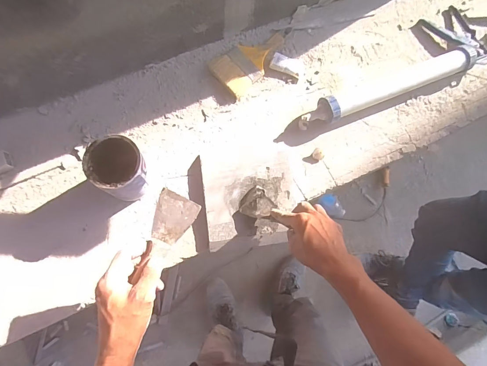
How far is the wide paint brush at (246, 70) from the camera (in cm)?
72.6
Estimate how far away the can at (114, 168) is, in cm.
59.0
